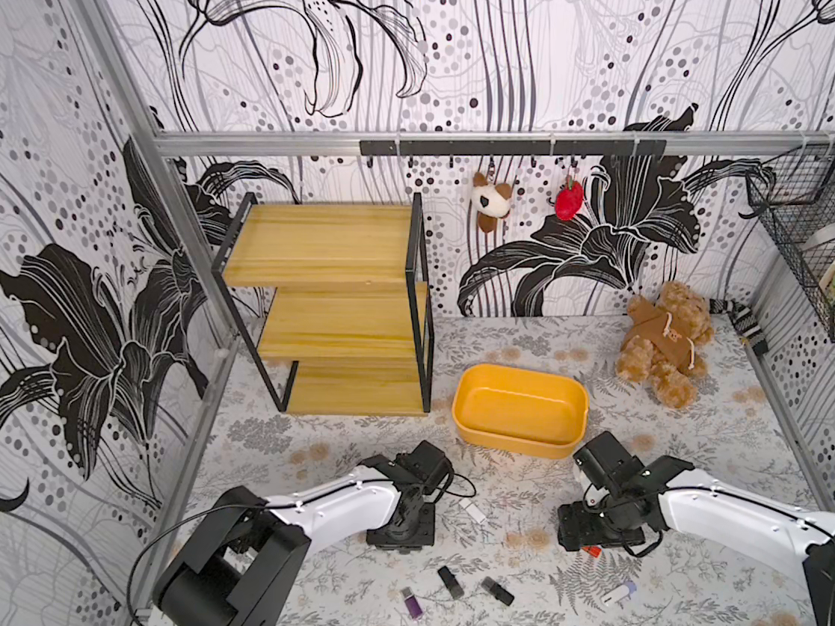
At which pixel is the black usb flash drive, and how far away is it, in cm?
(454, 586), 85.9 cm
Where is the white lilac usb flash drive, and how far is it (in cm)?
(628, 588), 85.2 cm
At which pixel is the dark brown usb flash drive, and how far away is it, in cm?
(506, 597), 85.0 cm
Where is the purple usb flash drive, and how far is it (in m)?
(413, 605), 0.845 m
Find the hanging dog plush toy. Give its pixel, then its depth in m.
(492, 200), 0.959 m
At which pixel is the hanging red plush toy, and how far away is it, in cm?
(569, 198), 95.8 cm
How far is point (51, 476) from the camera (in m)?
0.746
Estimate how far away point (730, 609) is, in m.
0.836
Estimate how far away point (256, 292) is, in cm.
121.3
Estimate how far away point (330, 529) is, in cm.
55.3
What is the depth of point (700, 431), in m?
1.052
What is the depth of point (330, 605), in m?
0.850
